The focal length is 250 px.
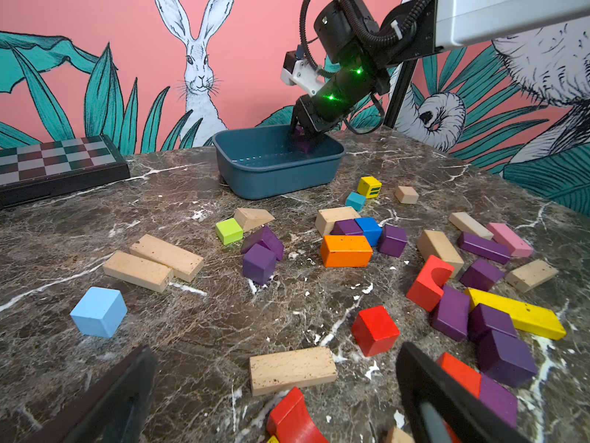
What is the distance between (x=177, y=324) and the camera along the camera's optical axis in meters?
0.24

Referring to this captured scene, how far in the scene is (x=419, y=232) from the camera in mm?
424

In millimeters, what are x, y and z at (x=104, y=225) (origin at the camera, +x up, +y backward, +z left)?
(-4, -326, 268)

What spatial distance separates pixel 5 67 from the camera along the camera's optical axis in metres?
0.36

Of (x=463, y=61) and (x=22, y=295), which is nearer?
(x=22, y=295)

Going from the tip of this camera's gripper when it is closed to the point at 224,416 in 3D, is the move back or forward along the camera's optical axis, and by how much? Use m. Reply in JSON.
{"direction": "forward", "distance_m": 0.099}

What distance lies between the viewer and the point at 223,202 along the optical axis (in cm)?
40.5

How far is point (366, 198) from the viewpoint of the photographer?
475mm

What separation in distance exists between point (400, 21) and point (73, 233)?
0.48m

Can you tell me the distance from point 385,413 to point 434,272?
0.545 ft

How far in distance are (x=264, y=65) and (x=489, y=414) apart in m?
0.65

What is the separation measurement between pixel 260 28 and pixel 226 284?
525 mm

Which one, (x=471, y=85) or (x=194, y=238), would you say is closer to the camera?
(x=194, y=238)

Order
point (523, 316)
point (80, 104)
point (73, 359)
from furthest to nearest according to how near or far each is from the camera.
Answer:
point (80, 104) > point (523, 316) > point (73, 359)

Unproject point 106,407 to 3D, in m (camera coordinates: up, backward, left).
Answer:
(-0.049, -0.066, 0.053)

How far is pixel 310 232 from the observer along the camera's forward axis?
1.256 ft

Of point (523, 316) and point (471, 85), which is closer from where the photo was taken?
point (523, 316)

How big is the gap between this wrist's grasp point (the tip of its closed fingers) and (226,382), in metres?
0.15

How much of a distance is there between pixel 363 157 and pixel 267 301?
1.552 ft

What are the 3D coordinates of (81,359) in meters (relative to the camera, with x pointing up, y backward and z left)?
(-0.112, -0.204, 0.187)

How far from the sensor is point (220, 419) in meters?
0.19

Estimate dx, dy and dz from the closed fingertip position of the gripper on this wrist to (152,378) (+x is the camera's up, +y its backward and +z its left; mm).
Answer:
(-9, 3, 47)

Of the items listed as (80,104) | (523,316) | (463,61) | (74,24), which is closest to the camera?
(523,316)

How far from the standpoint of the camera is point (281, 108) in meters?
0.66

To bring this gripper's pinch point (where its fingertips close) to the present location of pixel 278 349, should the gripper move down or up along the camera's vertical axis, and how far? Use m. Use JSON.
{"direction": "down", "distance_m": 0.067}

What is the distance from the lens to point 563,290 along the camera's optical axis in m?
0.37

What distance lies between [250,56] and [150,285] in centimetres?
51.0
